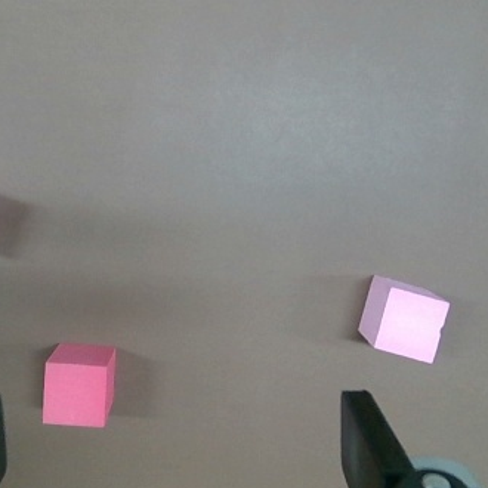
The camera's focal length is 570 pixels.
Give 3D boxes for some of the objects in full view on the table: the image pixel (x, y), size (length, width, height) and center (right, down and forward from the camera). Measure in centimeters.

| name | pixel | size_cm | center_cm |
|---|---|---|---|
| pink cube | [79, 379] | [6.6, 6.6, 5.7] | [-15.9, 13.6, 57.9] |
| pink cube | [398, 318] | [6.7, 6.6, 5.7] | [15.5, 7.0, 59.2] |

